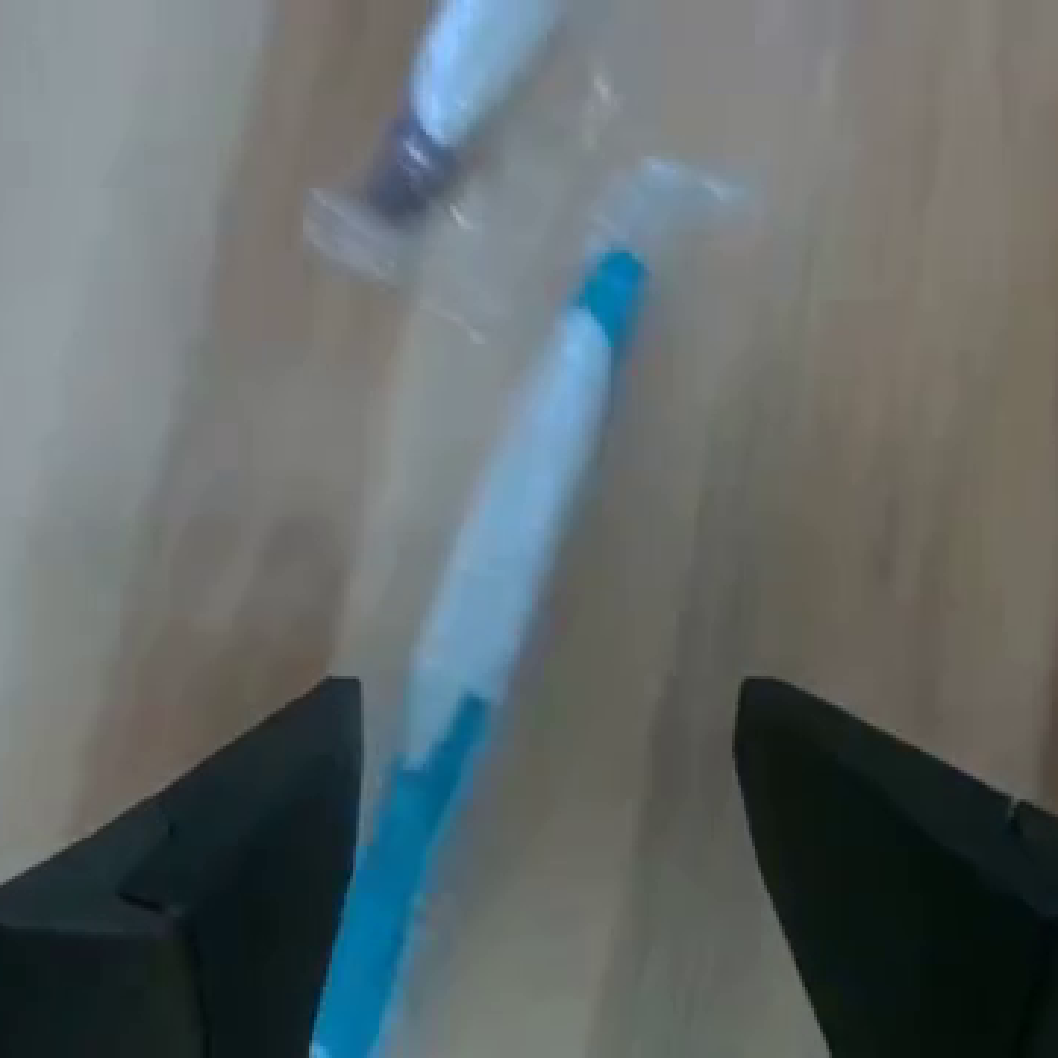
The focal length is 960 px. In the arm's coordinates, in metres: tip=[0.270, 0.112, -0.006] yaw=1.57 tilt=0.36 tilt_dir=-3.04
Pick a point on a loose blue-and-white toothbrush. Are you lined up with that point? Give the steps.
Loose blue-and-white toothbrush: at (480, 636)
Where the gripper would land: (563, 691)
Offset right in the picture ≈ -0.010 m
Offset up in the picture ≈ 0.007 m
Picture right, in the arm's axes = (cos(yaw), sin(yaw)) = (cos(1.57), sin(1.57)) = (0.001, 1.000)
Picture up, in the arm's axes = (-sin(yaw), cos(yaw)) = (-1.000, 0.001)
Move = offset right × picture right + offset up × picture up = -0.010 × (0.001, 1.000) + 0.007 × (-1.000, 0.001) = (-0.007, -0.010) m
Goal = tip + move = (0.270, 0.112) + (-0.007, -0.010) = (0.263, 0.102) m
Distance to move = √((-0.007)² + (-0.010)²) = 0.012 m
Lined up (within 0.02 m)? 0.012 < 0.02, so yes
